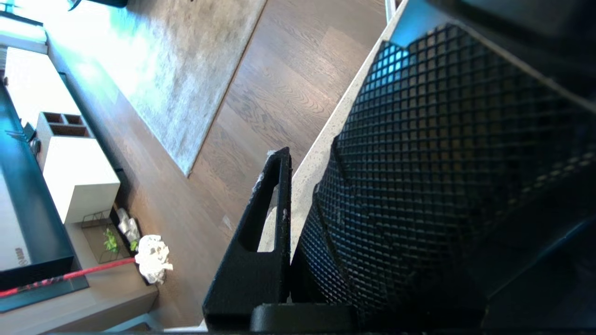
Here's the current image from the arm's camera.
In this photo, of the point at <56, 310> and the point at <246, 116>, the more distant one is the point at <56, 310>.
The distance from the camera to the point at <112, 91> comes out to 2.6 meters.
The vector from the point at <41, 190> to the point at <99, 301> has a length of 1.2 meters.
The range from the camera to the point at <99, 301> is 2.1 meters.
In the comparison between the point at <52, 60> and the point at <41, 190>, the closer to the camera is the point at <41, 190>.
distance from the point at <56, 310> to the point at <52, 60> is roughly 2.9 meters
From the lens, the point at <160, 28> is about 2.1 meters away.
